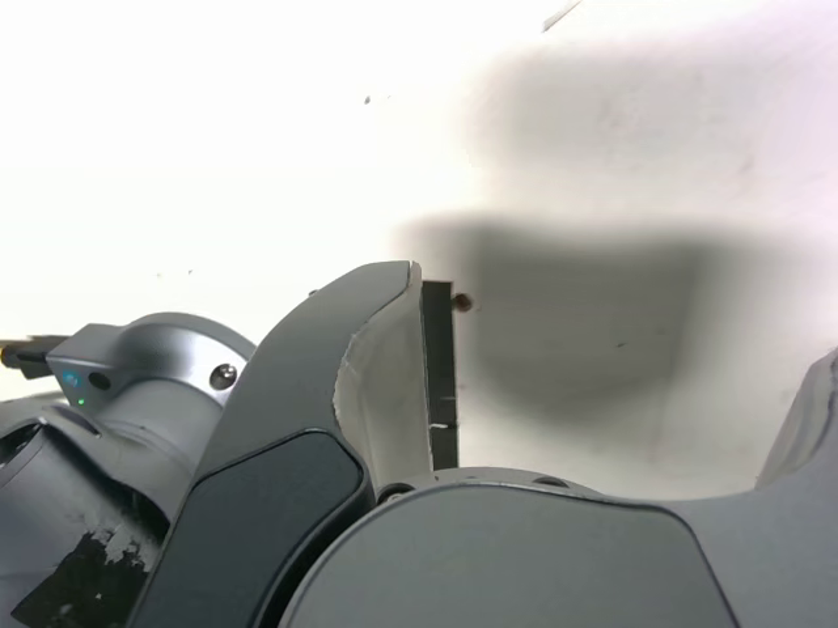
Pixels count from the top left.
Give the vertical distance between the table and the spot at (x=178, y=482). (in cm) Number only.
6.5
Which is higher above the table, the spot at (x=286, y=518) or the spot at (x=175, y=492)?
spot at (x=286, y=518)
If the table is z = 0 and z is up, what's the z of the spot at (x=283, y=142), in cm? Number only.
0.0
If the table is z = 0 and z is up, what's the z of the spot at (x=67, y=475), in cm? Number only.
9.0
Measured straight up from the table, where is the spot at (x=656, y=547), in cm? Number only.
14.9
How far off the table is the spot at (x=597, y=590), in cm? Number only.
15.5
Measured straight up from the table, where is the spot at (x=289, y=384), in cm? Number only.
12.6
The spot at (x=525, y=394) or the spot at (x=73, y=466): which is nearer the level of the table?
spot at (x=525, y=394)
